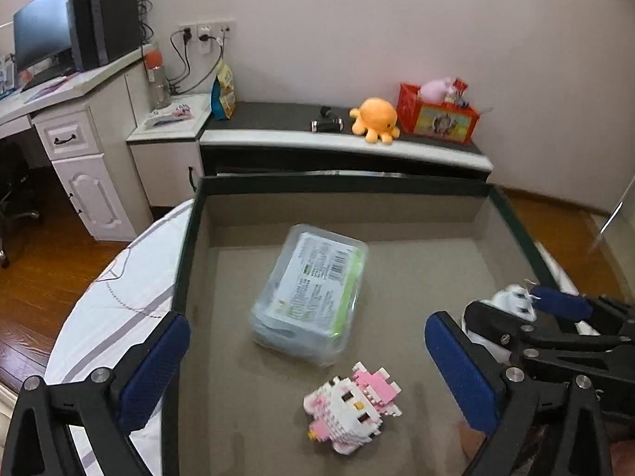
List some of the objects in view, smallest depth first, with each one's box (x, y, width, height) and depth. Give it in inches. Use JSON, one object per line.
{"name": "pink white block figurine", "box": [303, 362, 98, 93], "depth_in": 5.1}
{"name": "clear plastic container", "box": [250, 224, 118, 142], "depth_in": 6.5}
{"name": "orange octopus plush", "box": [349, 98, 51, 46], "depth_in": 37.4}
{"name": "pink plush toy", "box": [419, 78, 34, 26], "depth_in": 38.4}
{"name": "yellow blue snack bag", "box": [211, 60, 25, 59], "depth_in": 39.4}
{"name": "clear bottle", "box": [144, 49, 27, 61], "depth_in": 39.7}
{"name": "red toy box", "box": [396, 83, 84, 61], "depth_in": 40.0}

